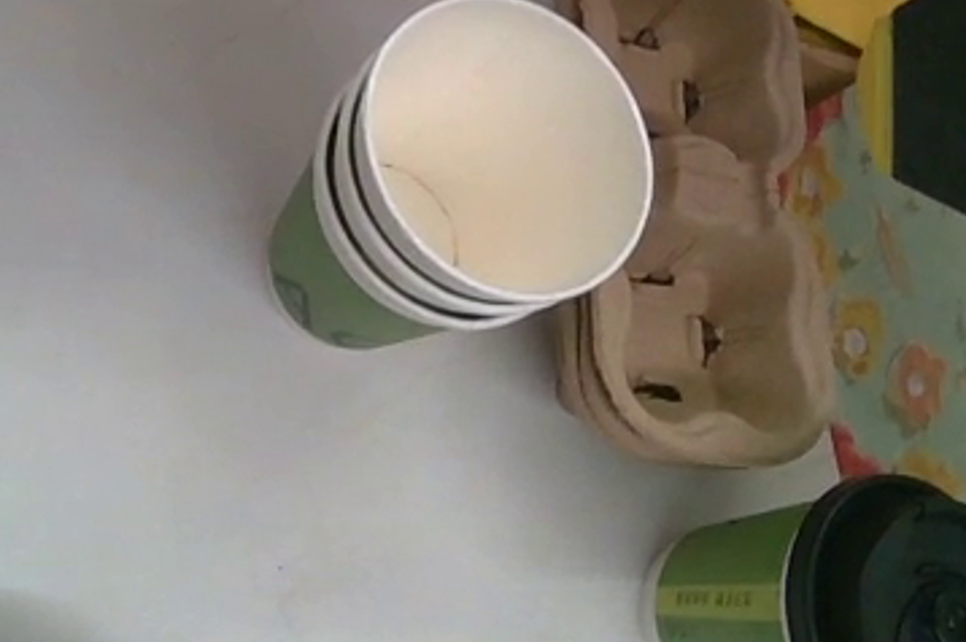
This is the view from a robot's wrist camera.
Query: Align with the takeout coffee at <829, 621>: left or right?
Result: Right
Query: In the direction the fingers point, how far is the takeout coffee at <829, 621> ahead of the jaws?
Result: 161mm
